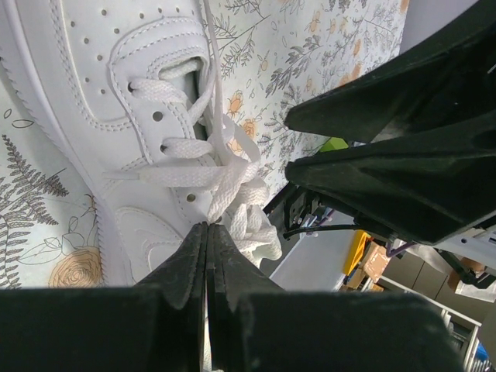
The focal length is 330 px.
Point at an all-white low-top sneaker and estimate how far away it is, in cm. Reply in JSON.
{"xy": [112, 73], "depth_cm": 12.2}
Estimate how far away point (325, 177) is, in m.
0.155
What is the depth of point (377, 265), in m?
3.415
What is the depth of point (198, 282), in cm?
8.1
